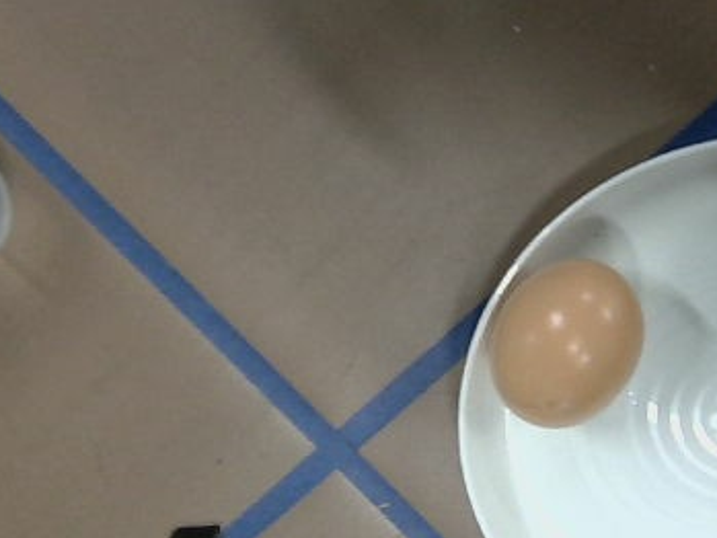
Is the brown egg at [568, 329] too wide for the jaws at an opening of 11 centimetres? Return JSON. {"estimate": false}
Should the brown egg be slid right or left to be centred horizontally, assuming the camera doesn't move? Return JSON. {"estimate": "left"}
